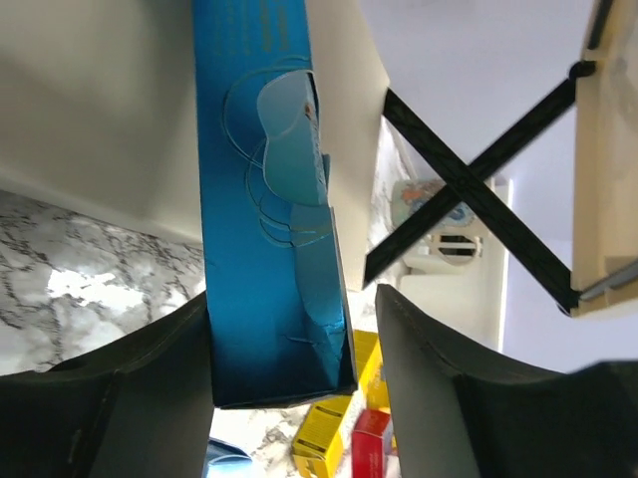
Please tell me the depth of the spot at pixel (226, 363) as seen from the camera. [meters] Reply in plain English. The depth of the spot at pixel (226, 363) is 0.109 m.
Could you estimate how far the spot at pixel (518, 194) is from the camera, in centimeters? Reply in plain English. The estimated depth of the spot at pixel (518, 194) from the camera is 77.8 cm.
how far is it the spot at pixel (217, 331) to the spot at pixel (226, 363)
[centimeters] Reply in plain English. Going straight from the spot at pixel (217, 331) to the spot at pixel (226, 363) covers 0.9 cm.
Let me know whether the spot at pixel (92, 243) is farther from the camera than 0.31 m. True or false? false
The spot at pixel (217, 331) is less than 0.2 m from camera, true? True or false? true
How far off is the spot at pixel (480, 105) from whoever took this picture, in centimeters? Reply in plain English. The estimated depth of the spot at pixel (480, 105) from the camera is 53.9 cm.
